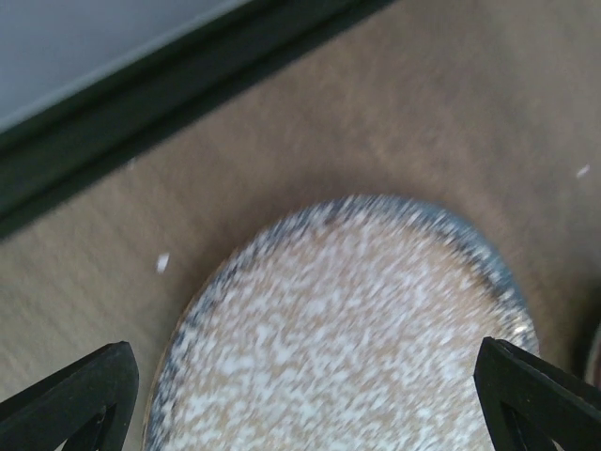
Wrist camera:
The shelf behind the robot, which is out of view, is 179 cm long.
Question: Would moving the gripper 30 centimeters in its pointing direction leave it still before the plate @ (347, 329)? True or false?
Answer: false

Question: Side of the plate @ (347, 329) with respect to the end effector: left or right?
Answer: right

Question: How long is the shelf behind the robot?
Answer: 179 cm

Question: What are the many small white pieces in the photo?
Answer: They look like grains of rice.

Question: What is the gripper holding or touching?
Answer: The gripper doesn't appear to be holding anything.

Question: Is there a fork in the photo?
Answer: No, there isn't.

